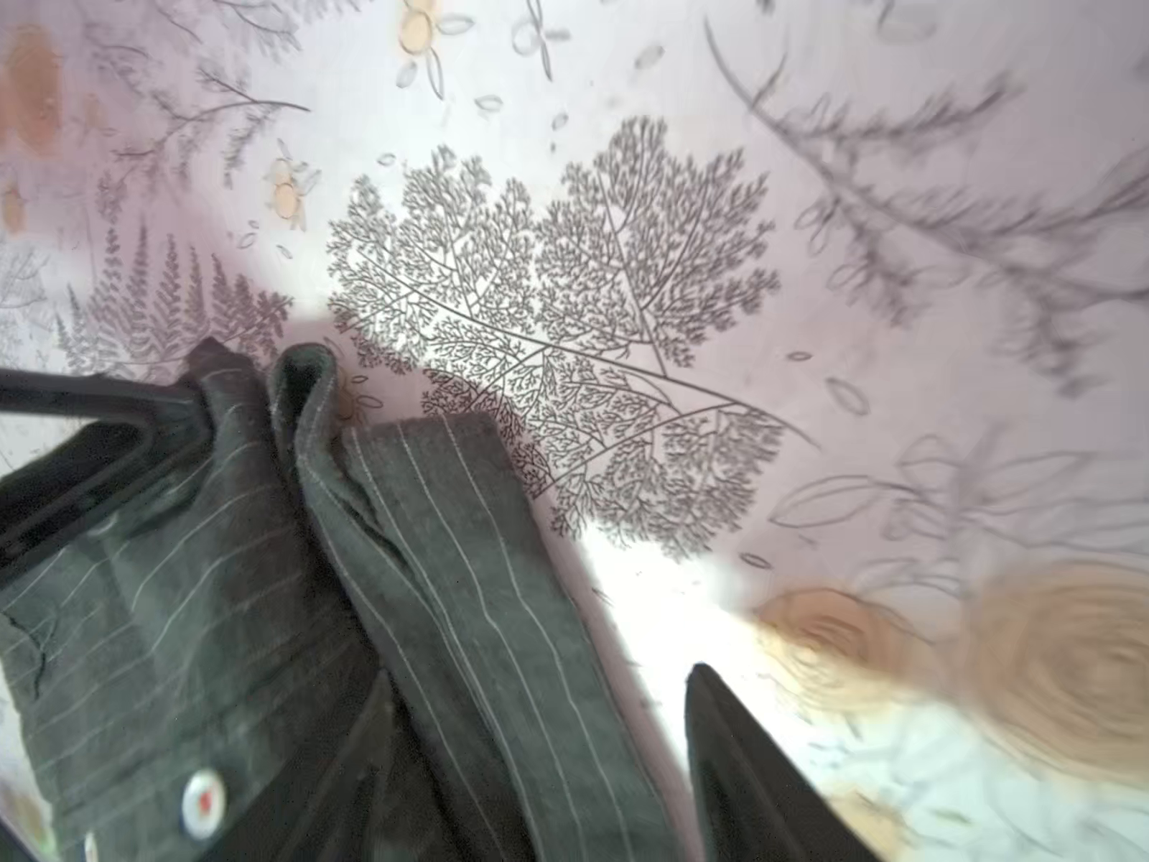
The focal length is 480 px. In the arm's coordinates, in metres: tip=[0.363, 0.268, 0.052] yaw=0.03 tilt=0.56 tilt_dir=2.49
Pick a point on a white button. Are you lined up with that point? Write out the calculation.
White button: at (203, 797)
Going straight down, the gripper lands at: (589, 616)
Error right in the picture ≈ -0.086 m
Error up in the picture ≈ -0.041 m
Picture right, in the arm's axes = (cos(yaw), sin(yaw)) = (cos(0.03), sin(0.03)) = (1.000, 0.030)
Picture up, in the arm's axes = (-sin(yaw), cos(yaw)) = (-0.030, 1.000)
Move = error right * picture right + error up * picture up = -0.086 * (1.000, 0.030) + (-0.041) * (-0.030, 1.000) = (-0.085, -0.044) m
New position = tip + move = (0.363, 0.268) + (-0.085, -0.044) = (0.278, 0.224) m
Distance to move = sqrt((-0.085)^2 + (-0.044)^2) = 0.096 m
Lined up (within 0.02 m)? 0.096 >= 0.02, so no
